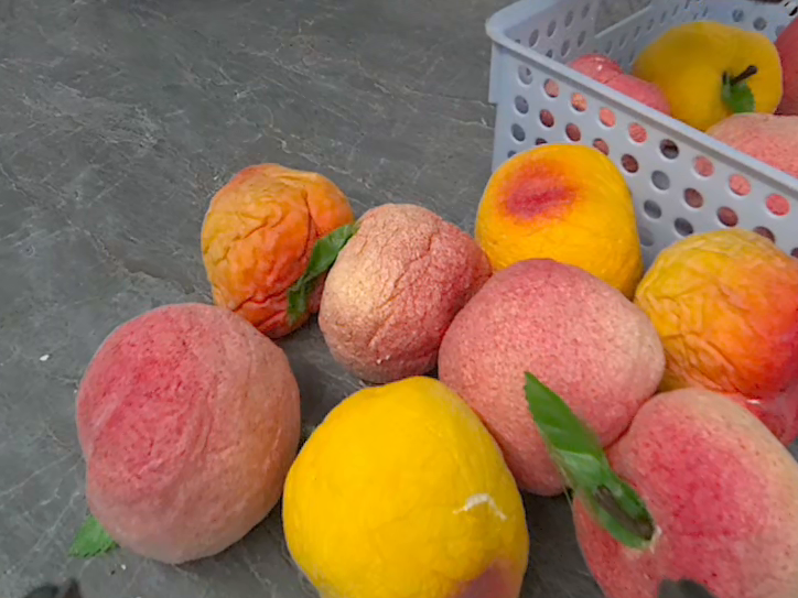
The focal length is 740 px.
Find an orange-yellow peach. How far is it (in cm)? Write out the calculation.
Position in the image: (402, 521)
Endpoints: (314, 587), (508, 469)
Size in the image = √((508 - 314)² + (587 - 469)²) = 227 px
Physical size ≈ 5.8 cm
Distance = focal length · physical size / size in the image = 740 · 5.8 / 227 = 18.9 cm
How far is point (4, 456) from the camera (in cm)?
27.1
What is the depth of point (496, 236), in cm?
29.5
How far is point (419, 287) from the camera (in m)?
0.268
